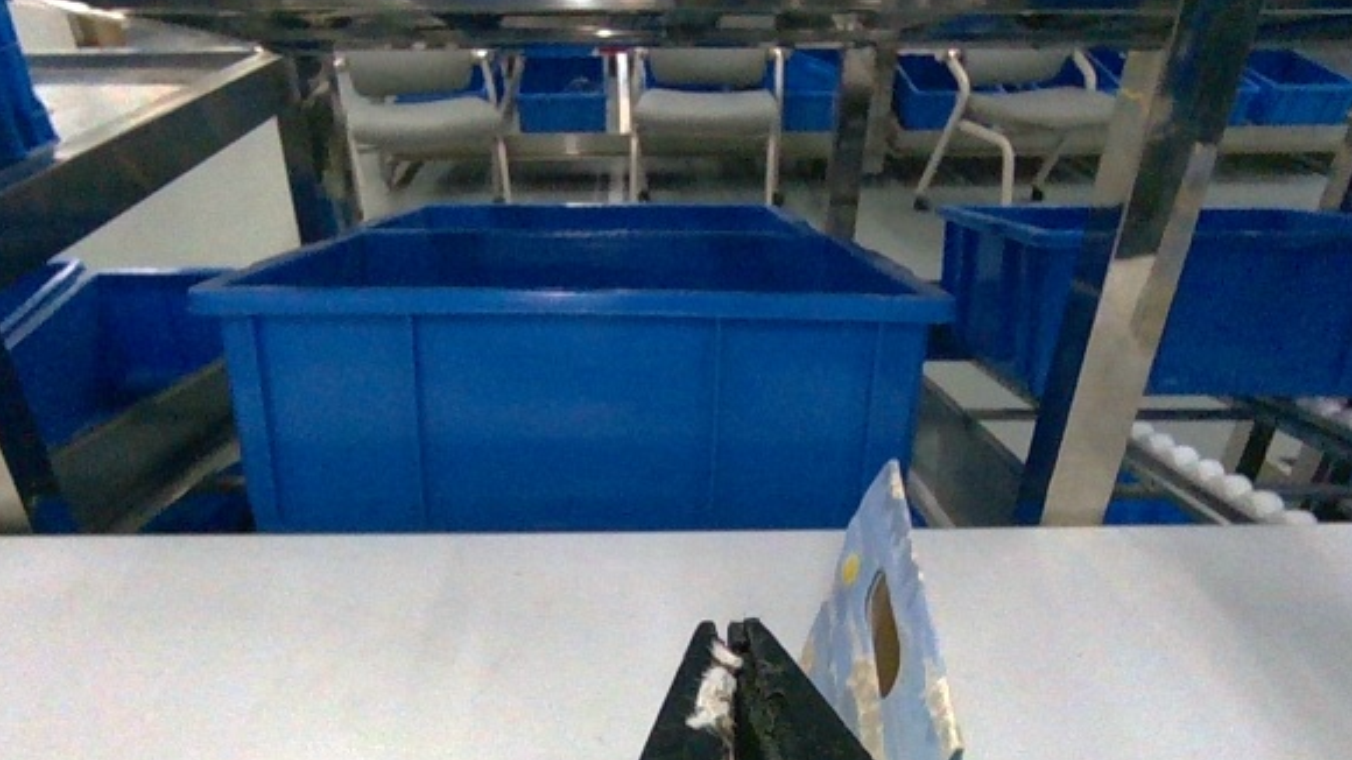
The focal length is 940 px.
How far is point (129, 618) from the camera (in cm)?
49.0
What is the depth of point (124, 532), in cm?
68.6
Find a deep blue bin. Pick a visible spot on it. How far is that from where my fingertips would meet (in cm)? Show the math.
Where the fingertips would meet: at (718, 657), depth ~ 10.0 cm
Deep blue bin: at (446, 367), depth ~ 58.4 cm
Forward = object depth - fingertip depth = 58.4 - 10.0 = 48.4 cm
Right of the fingertips ~ -12.8 cm
Down from the fingertips ~ -7.2 cm
Total distance = sqrt(forward**2 + right**2 + down**2) = sqrt(48.4**2 + (-12.8)**2 + (-7.2)**2) = 50.6 cm
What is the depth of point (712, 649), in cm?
9.3
